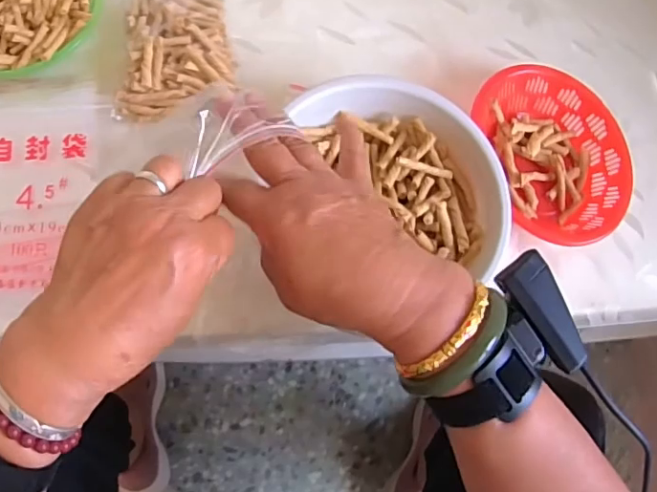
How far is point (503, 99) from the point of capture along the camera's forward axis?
52.0 cm

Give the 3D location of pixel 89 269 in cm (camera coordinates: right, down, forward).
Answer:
(-11.1, 1.1, 25.8)

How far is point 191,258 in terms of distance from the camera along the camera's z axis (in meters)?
0.27

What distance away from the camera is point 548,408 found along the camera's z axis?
0.996 feet

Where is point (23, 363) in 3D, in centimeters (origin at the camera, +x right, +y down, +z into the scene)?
(-14.2, 5.6, 24.7)

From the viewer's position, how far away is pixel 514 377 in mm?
290

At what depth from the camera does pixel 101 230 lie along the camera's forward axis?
266 mm

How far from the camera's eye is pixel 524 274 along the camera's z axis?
1.047 feet

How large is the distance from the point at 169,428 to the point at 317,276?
635 mm

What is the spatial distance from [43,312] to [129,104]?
0.839ft

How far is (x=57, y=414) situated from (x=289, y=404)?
0.65 meters

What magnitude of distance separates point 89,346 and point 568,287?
417mm

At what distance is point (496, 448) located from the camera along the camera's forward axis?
29.4cm

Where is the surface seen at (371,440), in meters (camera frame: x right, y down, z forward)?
(0.075, 0.295, 0.875)

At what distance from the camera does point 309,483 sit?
83.9 centimetres

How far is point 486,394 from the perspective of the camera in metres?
0.29
